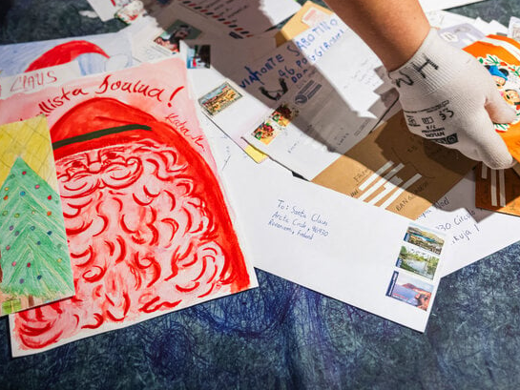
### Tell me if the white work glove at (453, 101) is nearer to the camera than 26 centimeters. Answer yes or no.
No

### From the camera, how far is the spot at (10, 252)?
62 centimeters

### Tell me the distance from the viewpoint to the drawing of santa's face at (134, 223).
65 centimeters

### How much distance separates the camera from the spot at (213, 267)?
63 centimeters

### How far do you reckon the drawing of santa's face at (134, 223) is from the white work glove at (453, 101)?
32 centimeters

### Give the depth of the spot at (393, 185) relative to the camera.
68 centimeters

